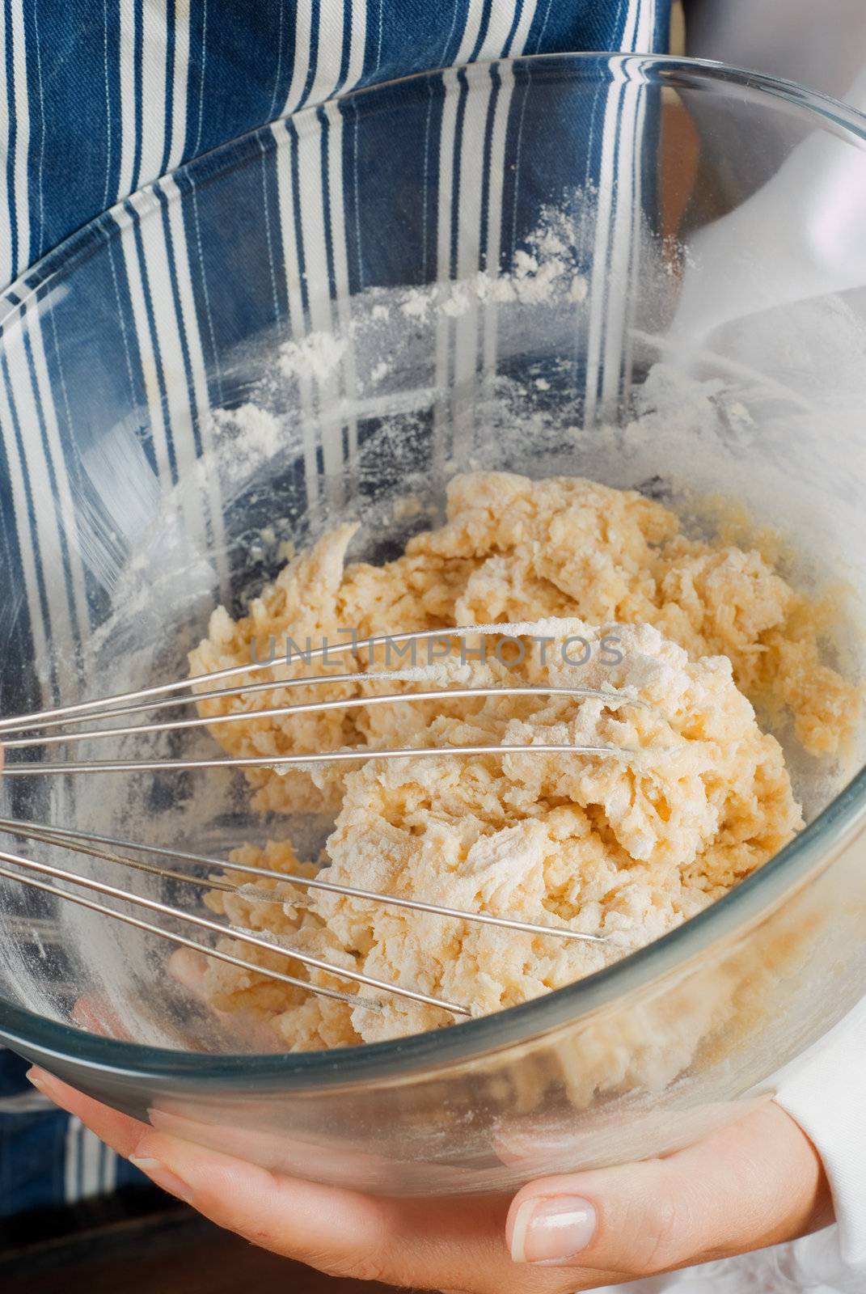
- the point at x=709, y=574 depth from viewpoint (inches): 14.6
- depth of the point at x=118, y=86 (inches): 14.3
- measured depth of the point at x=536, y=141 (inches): 15.1
